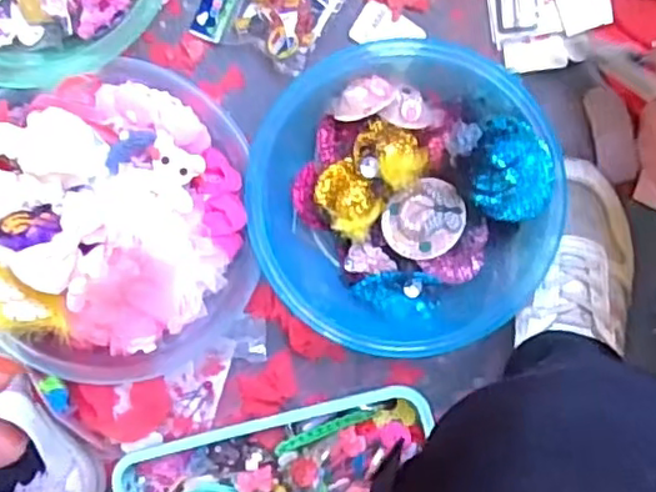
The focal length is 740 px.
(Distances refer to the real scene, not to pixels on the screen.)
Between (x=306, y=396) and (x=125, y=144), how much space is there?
0.261 m

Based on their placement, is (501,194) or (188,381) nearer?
(501,194)

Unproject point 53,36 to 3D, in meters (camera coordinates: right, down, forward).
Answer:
(-0.214, -0.163, 0.571)

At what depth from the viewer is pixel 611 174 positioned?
0.587m

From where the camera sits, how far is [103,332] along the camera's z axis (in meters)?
0.522

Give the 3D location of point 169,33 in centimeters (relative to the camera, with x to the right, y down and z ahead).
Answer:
(-12.9, -17.3, 59.7)

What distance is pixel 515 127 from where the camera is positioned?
1.699 feet

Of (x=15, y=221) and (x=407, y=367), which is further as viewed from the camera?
(x=407, y=367)

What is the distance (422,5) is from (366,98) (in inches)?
4.13

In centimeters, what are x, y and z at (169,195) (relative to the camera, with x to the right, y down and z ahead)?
(-11.1, -3.6, 51.9)

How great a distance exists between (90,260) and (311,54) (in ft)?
0.761

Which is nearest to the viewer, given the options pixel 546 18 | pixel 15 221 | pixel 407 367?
pixel 15 221

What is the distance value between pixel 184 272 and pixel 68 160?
11.3cm

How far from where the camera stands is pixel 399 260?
1.836ft

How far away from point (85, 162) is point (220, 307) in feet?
0.481

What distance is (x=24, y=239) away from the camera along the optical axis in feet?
1.650

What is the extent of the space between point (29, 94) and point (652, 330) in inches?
21.07

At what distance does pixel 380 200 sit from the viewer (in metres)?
0.552

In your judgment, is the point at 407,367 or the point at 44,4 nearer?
the point at 44,4

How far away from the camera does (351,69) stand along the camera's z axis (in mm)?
571

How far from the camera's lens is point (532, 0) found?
22.27 inches

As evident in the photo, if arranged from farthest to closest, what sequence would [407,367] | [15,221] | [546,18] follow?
[407,367], [546,18], [15,221]

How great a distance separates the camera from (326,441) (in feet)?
2.026
